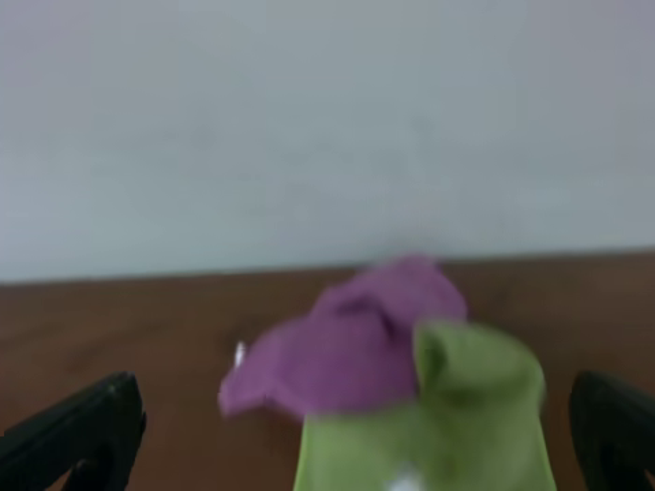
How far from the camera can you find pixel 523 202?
0.454 m

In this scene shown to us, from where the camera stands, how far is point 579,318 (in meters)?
0.430

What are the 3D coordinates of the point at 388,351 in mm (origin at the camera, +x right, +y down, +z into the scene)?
(49, 85, 355)

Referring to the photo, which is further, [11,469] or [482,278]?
[482,278]

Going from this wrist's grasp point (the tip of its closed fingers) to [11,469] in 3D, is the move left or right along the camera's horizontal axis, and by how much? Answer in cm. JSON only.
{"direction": "left", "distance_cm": 4.8}

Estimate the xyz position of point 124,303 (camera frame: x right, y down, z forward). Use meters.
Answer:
(-0.207, 0.059, 0.463)

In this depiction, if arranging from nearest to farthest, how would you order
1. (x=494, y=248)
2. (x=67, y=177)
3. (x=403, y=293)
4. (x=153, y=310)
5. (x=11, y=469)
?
(x=11, y=469), (x=403, y=293), (x=67, y=177), (x=153, y=310), (x=494, y=248)

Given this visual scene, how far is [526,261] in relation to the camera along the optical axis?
19.41 inches

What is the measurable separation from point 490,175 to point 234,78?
257 millimetres

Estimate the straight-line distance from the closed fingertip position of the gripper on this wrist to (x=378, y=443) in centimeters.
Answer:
22.6

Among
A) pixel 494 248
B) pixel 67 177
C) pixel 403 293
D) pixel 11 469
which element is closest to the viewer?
pixel 11 469

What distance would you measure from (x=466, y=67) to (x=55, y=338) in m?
0.452

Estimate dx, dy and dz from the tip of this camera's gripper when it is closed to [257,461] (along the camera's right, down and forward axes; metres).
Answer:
(-0.058, 0.130, 0.244)

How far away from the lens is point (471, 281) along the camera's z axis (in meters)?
0.472

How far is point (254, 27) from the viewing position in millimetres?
348

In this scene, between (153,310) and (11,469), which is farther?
(153,310)

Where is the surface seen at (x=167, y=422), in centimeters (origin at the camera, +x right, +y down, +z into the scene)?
(-13.0, 14.4, 36.6)

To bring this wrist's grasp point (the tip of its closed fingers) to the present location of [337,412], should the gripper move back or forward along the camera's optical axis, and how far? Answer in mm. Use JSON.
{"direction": "forward", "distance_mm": 226}

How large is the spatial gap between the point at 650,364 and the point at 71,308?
22.08 inches

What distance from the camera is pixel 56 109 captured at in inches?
15.01

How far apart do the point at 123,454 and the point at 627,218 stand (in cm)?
53.8

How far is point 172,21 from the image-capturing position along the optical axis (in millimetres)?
342

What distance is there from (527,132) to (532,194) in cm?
7.2

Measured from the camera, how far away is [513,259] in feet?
1.626

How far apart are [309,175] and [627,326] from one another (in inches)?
13.63

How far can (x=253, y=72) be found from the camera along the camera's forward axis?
0.369 meters

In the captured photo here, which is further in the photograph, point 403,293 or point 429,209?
point 429,209
